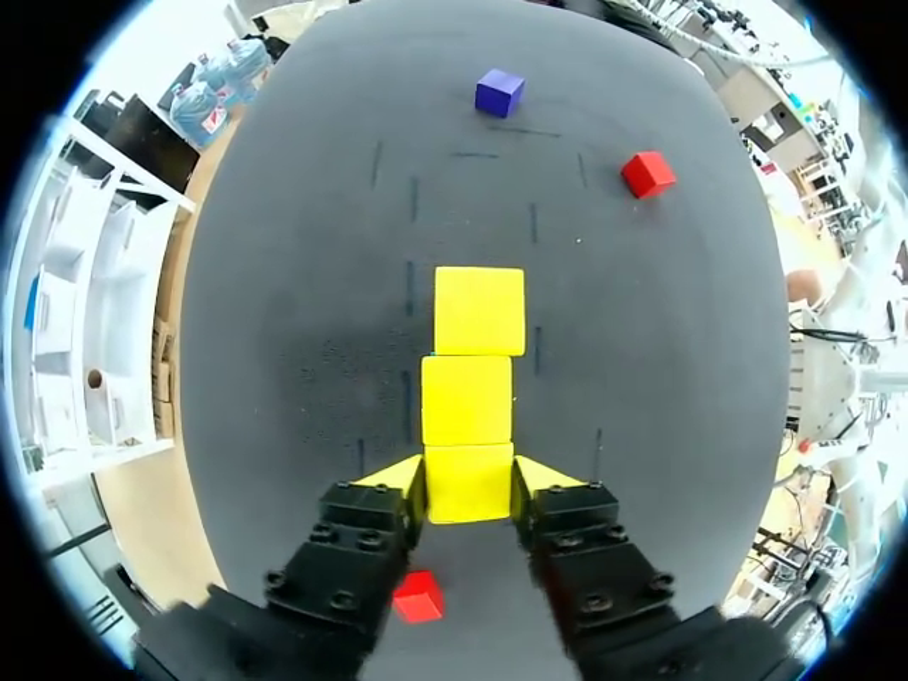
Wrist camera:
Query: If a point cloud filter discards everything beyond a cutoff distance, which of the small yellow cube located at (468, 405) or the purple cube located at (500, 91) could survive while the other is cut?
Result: the small yellow cube
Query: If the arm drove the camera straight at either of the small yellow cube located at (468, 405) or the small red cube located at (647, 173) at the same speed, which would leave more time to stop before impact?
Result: the small red cube
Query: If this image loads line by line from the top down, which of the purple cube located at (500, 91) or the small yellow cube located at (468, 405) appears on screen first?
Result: the purple cube
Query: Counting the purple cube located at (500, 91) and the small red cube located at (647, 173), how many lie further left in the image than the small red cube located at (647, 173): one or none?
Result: one
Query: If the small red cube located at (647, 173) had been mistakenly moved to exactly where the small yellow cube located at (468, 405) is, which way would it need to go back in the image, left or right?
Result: right
